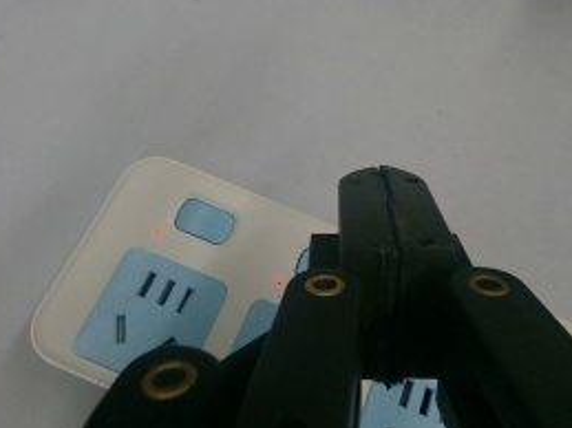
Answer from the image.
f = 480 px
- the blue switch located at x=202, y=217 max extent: 1.8 cm
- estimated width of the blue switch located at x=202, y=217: 1.2 cm
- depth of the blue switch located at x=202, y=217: 15.8 cm
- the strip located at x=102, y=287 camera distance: 14.5 cm
